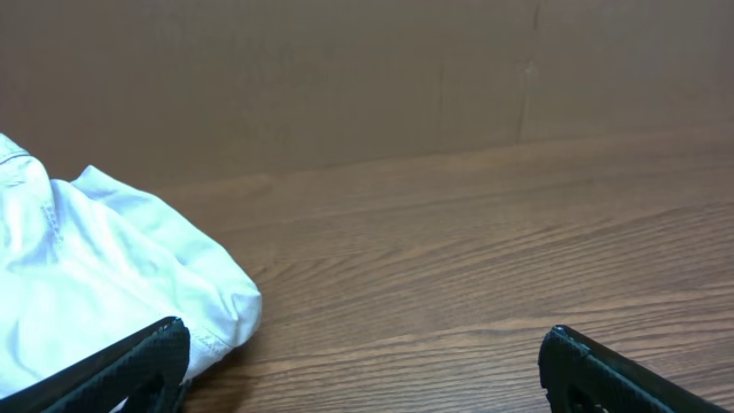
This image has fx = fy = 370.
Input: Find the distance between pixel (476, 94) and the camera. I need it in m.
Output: 0.600 meters
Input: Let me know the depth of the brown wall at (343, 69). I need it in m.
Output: 0.550 meters
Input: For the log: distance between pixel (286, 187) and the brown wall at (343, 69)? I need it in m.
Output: 0.195 meters
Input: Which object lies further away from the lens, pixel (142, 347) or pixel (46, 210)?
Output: pixel (46, 210)
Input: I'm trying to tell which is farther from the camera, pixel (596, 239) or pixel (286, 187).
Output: pixel (286, 187)
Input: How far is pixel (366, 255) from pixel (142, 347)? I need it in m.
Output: 0.333 meters
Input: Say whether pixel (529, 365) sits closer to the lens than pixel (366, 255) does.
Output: yes
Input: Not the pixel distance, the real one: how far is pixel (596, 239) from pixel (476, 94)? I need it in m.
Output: 0.302 meters
